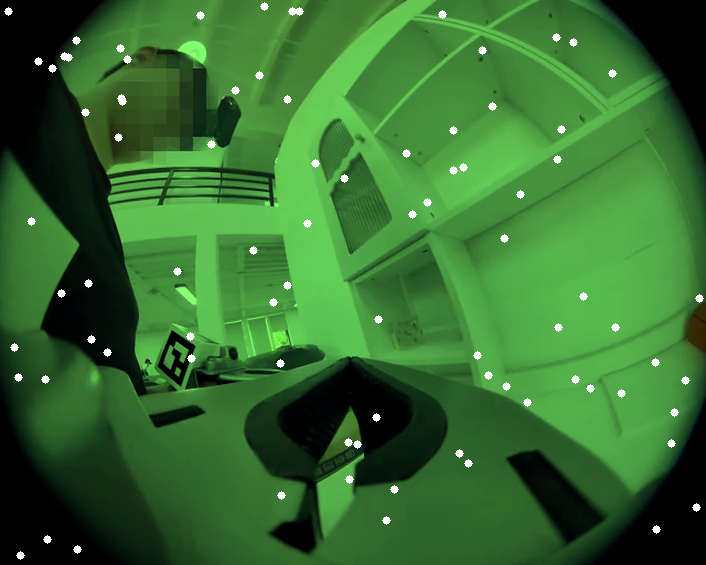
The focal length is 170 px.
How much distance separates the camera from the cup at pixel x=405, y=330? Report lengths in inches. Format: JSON {"value_in": 22.1}
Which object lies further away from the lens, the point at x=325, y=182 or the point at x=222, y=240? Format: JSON {"value": "point at x=222, y=240"}
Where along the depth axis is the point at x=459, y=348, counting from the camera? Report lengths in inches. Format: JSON {"value_in": 12.4}
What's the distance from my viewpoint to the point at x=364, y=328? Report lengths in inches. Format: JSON {"value_in": 19.3}
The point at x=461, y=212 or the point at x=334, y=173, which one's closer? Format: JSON {"value": "point at x=461, y=212"}
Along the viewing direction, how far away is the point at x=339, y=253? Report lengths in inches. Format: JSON {"value_in": 20.6}
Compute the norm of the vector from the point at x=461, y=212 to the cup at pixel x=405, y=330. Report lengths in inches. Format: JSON {"value_in": 16.8}
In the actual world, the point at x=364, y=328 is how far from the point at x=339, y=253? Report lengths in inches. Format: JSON {"value_in": 9.7}
